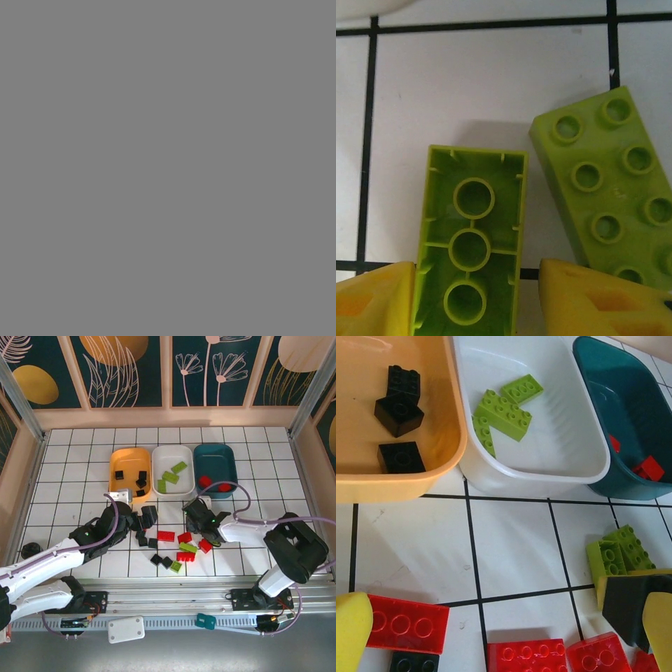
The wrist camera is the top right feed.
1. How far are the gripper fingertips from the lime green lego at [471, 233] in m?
0.014 metres
